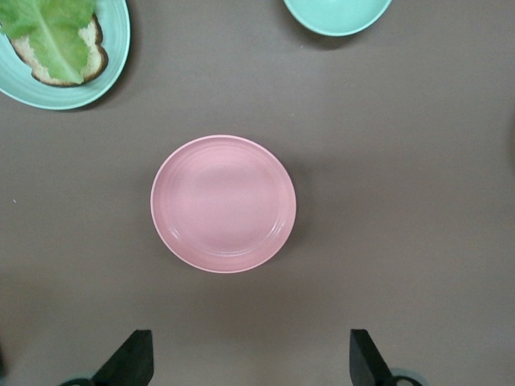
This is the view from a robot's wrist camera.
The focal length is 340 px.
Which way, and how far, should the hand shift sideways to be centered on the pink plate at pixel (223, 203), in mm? Left 62mm.
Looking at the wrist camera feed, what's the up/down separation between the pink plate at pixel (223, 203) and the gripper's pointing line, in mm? Up 44mm.
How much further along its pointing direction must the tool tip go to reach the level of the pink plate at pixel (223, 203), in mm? 322mm.
